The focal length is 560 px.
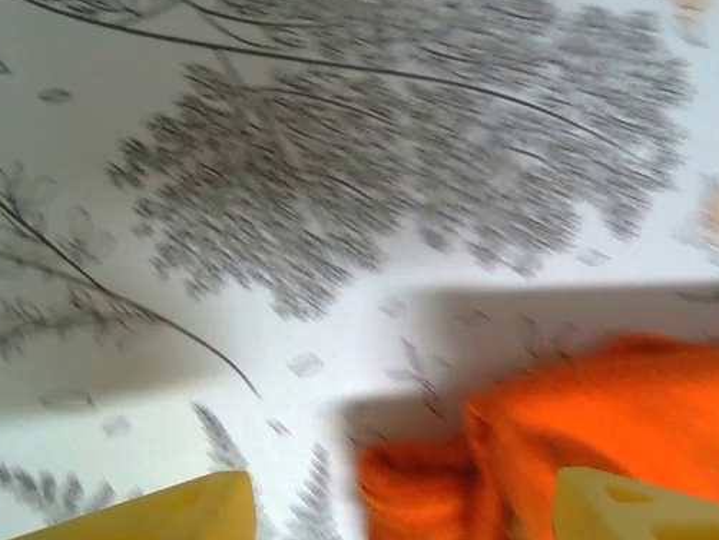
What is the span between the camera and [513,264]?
0.12m

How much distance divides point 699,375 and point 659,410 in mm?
14

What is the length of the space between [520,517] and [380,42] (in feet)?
0.31

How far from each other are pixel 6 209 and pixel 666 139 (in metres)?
0.13

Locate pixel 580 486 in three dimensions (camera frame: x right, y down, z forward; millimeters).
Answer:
(32, 32, 78)

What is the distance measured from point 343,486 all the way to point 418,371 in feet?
0.10

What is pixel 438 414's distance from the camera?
128 millimetres

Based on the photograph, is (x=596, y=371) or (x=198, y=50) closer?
(x=198, y=50)

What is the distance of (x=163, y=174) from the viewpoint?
9.9cm

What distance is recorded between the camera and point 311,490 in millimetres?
124

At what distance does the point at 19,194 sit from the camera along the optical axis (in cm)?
9.4

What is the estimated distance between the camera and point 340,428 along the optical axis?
122 millimetres

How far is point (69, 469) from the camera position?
108 mm

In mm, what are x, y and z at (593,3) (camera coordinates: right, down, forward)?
(48, -55, 113)

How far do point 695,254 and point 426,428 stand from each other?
0.271 ft

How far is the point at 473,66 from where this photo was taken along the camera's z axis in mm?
109

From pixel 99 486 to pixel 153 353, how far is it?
0.03 m

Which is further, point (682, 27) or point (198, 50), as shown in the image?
point (682, 27)

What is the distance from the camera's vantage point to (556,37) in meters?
0.11

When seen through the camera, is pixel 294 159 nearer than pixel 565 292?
Yes

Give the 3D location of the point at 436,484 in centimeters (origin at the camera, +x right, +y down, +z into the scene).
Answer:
(1.6, 4.5, 11.3)
